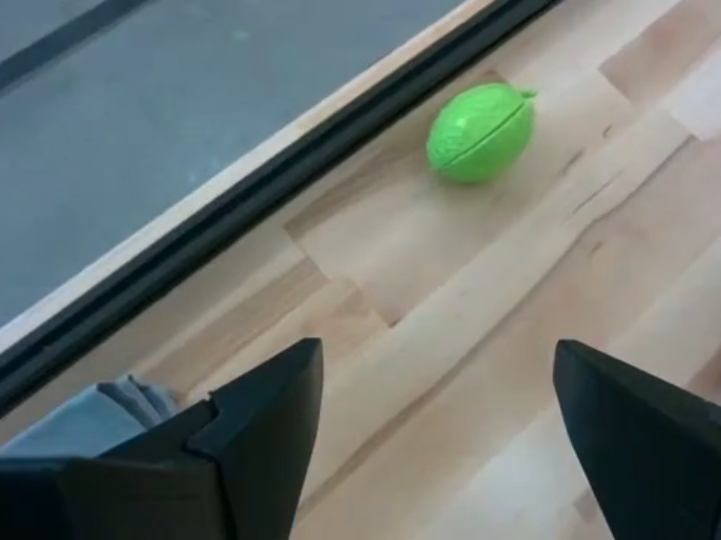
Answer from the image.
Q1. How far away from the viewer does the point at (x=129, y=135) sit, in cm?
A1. ~125.9 cm

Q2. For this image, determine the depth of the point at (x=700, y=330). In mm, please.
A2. ~264 mm

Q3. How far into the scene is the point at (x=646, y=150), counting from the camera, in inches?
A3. ~11.6 in

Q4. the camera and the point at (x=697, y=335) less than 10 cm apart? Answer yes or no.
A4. no

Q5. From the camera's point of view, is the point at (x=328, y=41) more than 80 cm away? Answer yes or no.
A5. yes

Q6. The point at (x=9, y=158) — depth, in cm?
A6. ~125.6 cm

